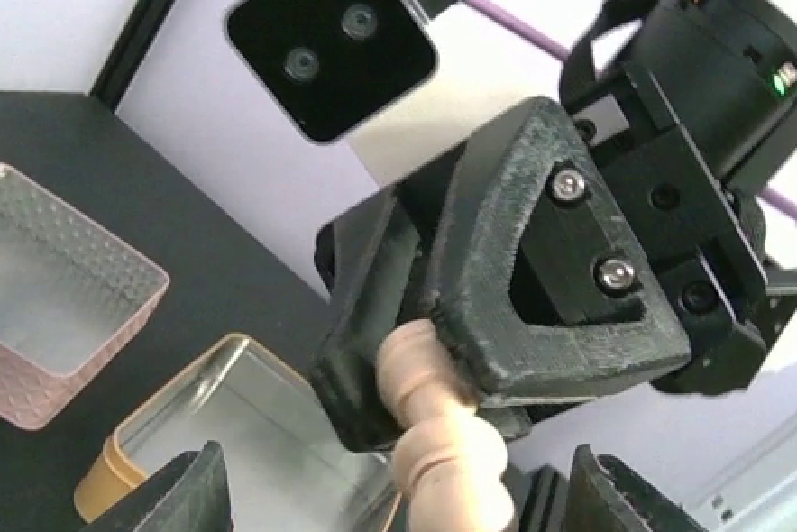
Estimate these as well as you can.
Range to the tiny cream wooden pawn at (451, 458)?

Estimated at 8.4 cm.

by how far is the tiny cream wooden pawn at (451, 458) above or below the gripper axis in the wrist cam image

1.2 cm up in the tool frame.

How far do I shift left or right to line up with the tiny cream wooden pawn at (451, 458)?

Something like 0.6 cm right.

